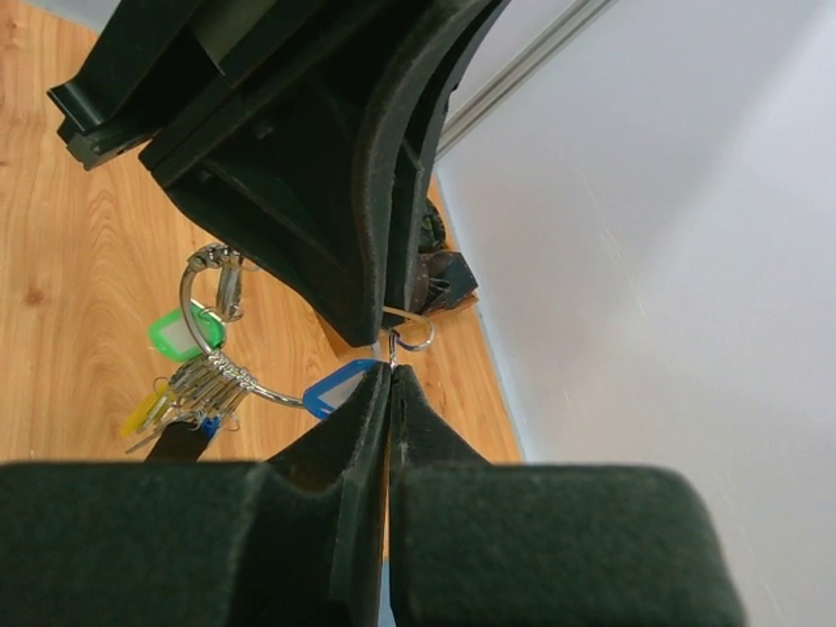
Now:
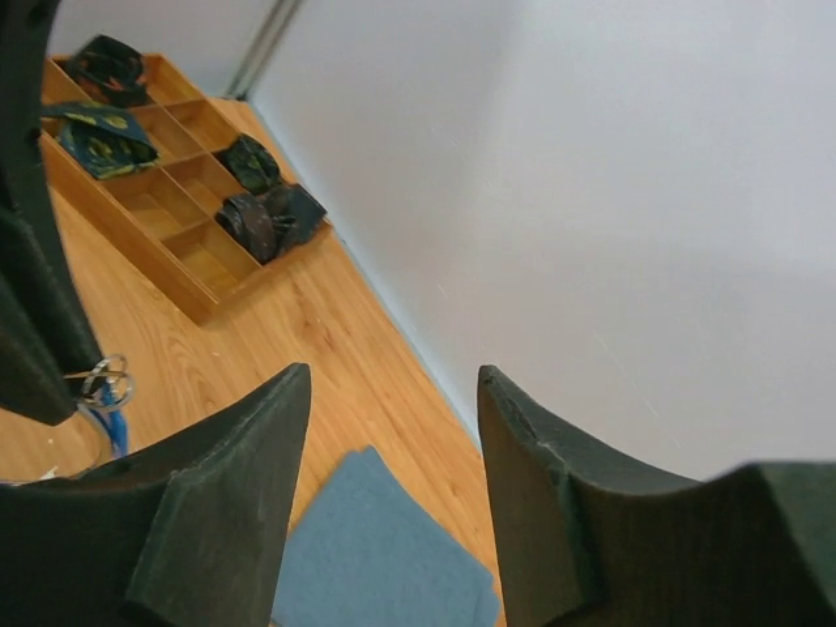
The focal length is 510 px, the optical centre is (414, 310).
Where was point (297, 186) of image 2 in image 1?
[458, 254]
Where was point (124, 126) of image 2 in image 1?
hidden
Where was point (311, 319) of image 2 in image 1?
[433, 381]
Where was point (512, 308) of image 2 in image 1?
[636, 435]
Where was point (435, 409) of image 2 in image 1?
hidden
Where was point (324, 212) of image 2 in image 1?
[475, 285]
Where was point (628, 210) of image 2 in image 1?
[799, 375]
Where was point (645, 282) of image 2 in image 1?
[801, 458]
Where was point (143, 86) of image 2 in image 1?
hidden
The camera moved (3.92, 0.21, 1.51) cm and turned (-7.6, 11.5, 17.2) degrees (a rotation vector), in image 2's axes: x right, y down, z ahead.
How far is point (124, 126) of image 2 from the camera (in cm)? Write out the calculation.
In image 1: hidden, so can't triangulate
Depth by eye ≈ 55.4 cm
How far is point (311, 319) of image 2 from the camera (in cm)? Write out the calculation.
In image 1: (433, 381)
Lens distortion: small
With the camera's turn undone = (433, 381) rotated by (7.6, -11.5, -17.2) degrees = (342, 321)
Disparity in x = 342 - 311 = 31 px
Pixels from centre = 342 - 414 = -72 px
Depth = (focal length × move right - pixels from centre × move ahead) / disparity = (510 × 3.92 - (-72) × 1.51) / 31 = (1999.2 - (-108.72)) / 31 = 2107.92 / 31 = 68.0 cm
